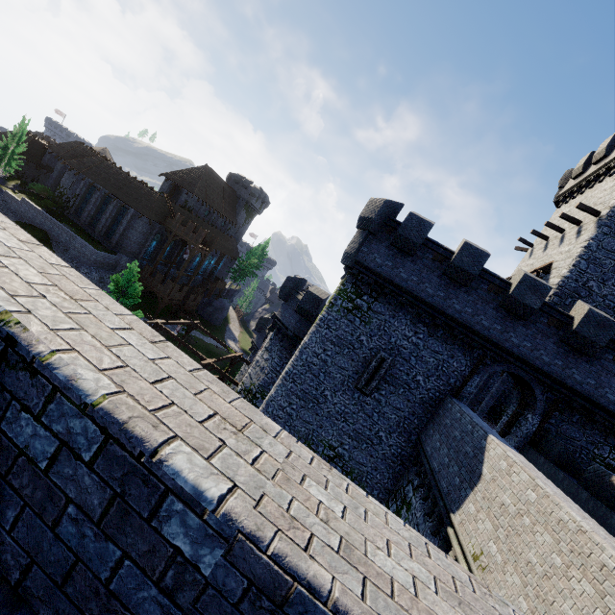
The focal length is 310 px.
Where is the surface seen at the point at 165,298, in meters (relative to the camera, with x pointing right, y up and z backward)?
(-18.64, 1.20, -40.44)

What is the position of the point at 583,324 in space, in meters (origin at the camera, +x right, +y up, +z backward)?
(12.28, -0.75, -13.66)

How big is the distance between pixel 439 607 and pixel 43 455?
208 centimetres

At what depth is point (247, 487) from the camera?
149 centimetres

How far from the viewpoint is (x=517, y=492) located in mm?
7309

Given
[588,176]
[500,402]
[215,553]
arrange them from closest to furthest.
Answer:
[215,553]
[588,176]
[500,402]

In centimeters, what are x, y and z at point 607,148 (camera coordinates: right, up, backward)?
(2182, 1156, -2234)

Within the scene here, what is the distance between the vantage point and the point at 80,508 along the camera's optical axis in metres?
1.45

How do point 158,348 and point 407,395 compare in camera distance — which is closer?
point 158,348

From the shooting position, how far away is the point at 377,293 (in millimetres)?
16578

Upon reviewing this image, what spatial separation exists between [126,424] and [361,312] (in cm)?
1572

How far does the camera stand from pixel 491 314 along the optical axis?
1493 cm

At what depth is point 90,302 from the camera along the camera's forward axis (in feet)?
7.54

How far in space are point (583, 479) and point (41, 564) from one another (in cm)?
1558

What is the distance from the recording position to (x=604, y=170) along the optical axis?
21859 millimetres

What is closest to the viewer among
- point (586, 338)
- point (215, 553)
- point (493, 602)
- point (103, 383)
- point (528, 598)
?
point (215, 553)

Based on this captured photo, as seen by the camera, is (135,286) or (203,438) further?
(135,286)

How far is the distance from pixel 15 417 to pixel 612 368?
19.6 m

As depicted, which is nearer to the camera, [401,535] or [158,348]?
[401,535]

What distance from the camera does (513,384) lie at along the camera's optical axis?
101ft

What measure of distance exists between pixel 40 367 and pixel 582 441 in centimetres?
1997

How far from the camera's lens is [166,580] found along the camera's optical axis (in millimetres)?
1340

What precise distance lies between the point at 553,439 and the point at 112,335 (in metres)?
17.6
